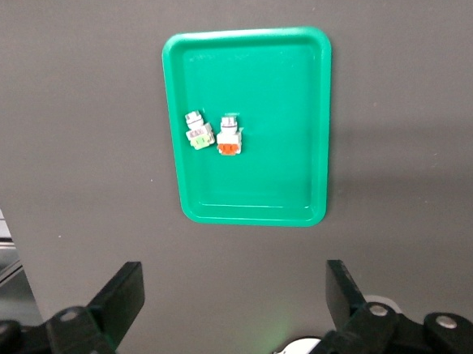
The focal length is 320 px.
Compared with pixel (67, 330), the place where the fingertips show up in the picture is higher.
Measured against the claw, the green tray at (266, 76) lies right.
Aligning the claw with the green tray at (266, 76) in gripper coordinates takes 2.7cm right and 17.2cm up.
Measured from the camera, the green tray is 51.3cm away.
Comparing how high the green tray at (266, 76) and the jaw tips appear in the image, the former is higher.
